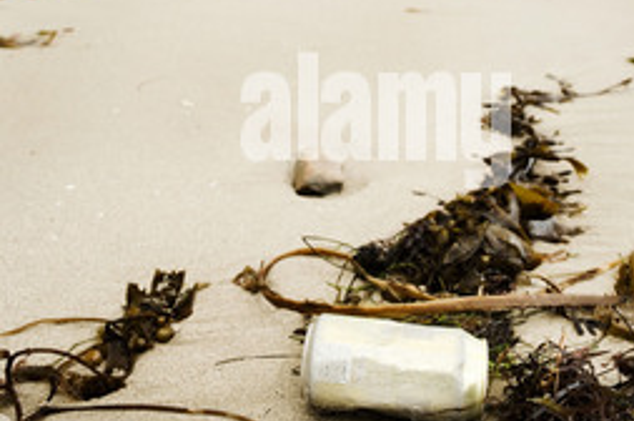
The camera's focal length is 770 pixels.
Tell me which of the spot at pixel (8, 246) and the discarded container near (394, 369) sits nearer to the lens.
The discarded container near (394, 369).
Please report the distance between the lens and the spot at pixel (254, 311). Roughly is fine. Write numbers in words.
Fifty-nine centimetres.
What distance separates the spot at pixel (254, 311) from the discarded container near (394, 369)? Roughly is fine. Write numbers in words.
Sixteen centimetres.
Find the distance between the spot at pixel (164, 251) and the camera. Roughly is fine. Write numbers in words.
Sixty-five centimetres.
